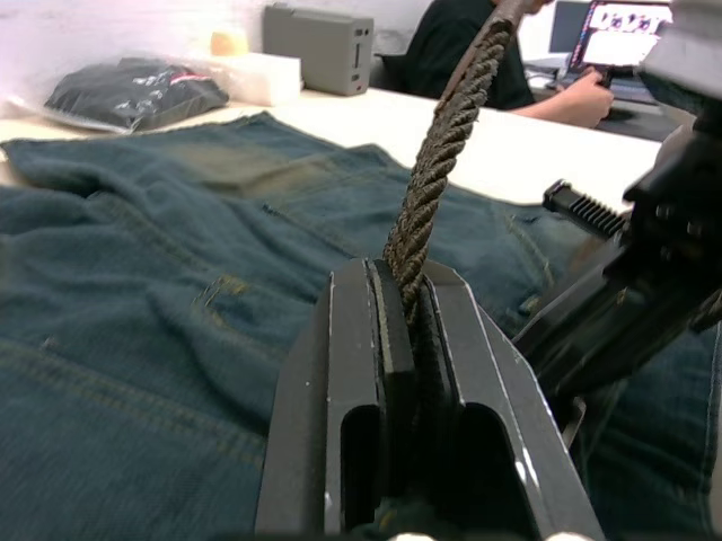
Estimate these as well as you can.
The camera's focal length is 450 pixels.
the dark brown braided belt seen at (439, 157) camera depth (centimetres): 7.8
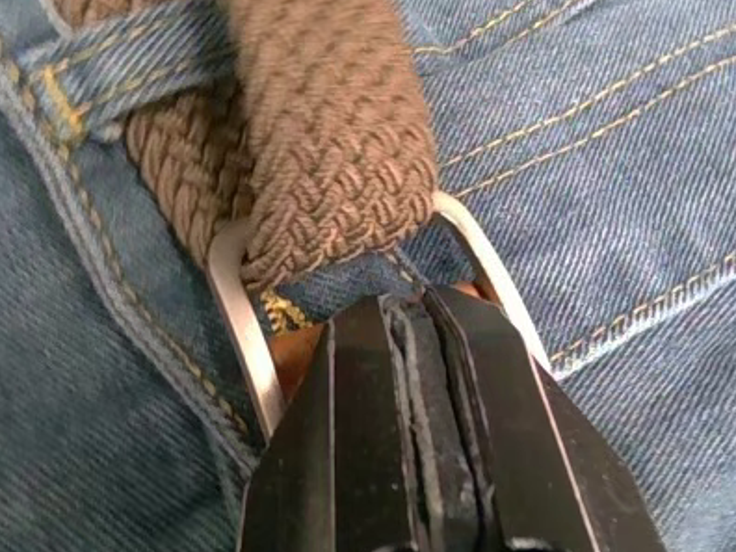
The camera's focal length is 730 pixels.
the surface at (114, 119) camera depth (centimetres): 10.4
